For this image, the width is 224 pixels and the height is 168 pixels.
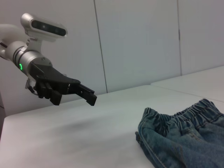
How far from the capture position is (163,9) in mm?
914

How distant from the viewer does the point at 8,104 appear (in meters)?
0.769

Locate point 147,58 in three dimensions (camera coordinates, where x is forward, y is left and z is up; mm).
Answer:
(935, -147, 115)

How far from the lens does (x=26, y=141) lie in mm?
528

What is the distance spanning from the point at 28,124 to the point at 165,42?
0.654 meters

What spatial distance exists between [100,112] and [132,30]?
39.6 centimetres

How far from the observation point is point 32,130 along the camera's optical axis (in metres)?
0.593

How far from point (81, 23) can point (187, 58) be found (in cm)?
52.7

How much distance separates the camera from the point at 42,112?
0.747m

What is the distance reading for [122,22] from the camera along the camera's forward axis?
858 mm

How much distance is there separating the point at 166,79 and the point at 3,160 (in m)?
0.749

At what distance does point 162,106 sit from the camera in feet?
2.108

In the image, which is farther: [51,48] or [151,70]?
[151,70]

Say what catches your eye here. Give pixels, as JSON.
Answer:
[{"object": "waist", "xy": [182, 120]}]

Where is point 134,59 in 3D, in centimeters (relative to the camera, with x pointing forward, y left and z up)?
(91.3, -8.8, 11.1)

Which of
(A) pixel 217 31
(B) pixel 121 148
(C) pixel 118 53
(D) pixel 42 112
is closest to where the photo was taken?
(B) pixel 121 148

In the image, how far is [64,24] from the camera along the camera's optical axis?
77.8cm

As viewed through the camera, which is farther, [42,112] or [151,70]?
[151,70]
